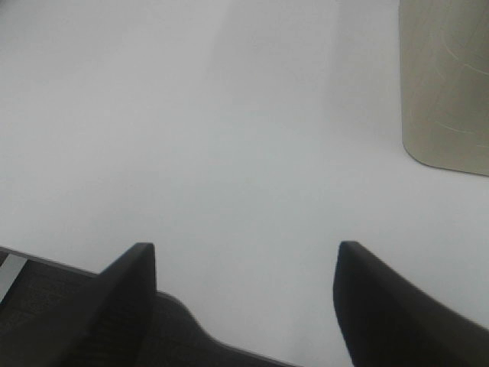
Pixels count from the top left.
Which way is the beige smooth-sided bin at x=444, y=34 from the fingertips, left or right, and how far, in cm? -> right: 15.4 cm
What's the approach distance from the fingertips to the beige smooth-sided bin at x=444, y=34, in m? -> 0.202 m
